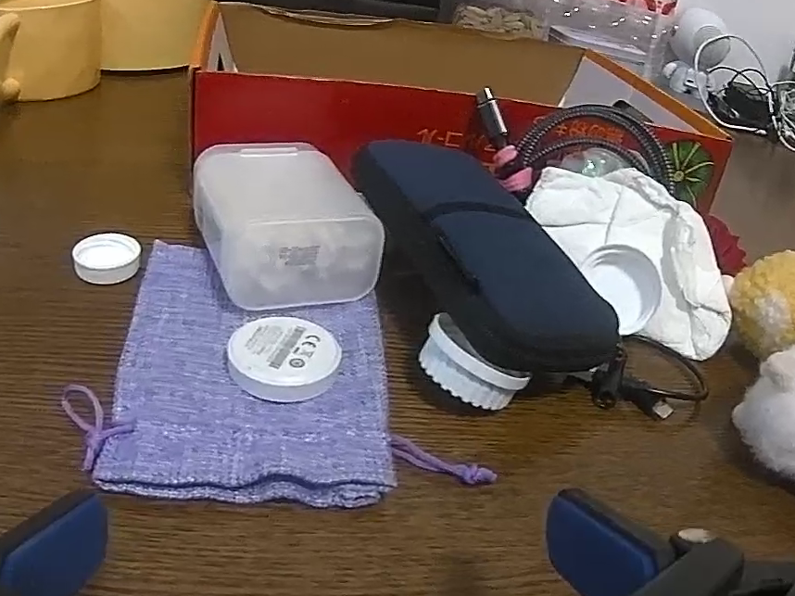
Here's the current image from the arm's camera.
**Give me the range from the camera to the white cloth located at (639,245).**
The white cloth located at (639,245) is at a depth of 30.8 centimetres.

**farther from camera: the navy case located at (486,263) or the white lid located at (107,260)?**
Between the navy case located at (486,263) and the white lid located at (107,260), the greater distance from the camera belongs to the white lid.

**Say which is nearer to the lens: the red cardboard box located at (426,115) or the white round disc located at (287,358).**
In the comparison between the red cardboard box located at (426,115) and the white round disc located at (287,358), the closer to the camera is the white round disc.

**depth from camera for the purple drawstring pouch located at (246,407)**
The camera sees the purple drawstring pouch located at (246,407) at a depth of 23.0 centimetres.

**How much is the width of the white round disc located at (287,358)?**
Edge to edge, the white round disc located at (287,358) spans 4.0 centimetres.

